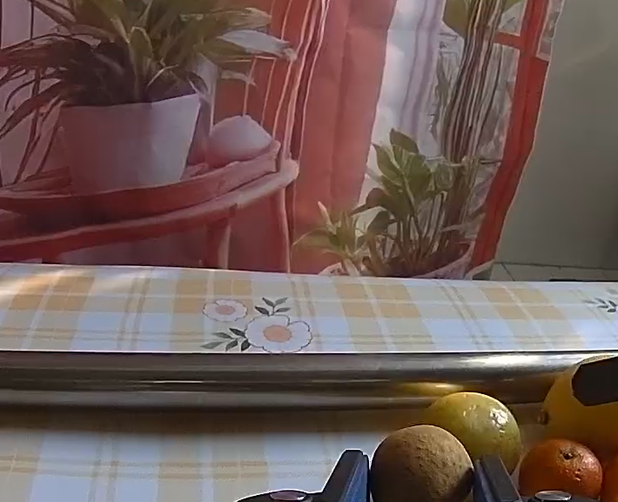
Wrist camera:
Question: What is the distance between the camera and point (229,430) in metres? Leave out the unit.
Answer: 0.298

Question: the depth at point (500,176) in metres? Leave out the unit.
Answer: 1.014

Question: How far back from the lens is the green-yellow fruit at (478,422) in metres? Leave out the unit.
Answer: 0.257

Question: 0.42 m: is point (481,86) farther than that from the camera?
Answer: Yes

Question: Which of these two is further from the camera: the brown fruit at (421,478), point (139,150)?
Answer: point (139,150)

